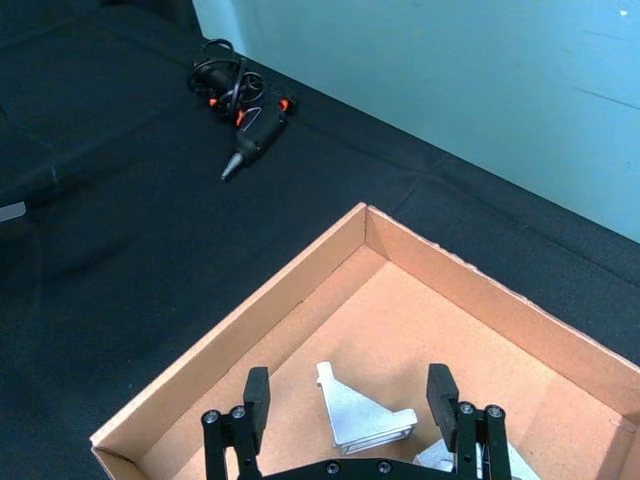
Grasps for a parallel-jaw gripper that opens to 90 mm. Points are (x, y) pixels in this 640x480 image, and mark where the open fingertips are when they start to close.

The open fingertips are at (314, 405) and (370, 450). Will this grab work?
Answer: No

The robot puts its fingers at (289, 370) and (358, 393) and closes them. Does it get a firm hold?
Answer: No

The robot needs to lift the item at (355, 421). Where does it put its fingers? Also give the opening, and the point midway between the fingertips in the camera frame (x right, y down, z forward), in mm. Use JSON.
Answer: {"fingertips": [[295, 391], [429, 425]], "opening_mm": 74, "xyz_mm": [23, 91, 213]}

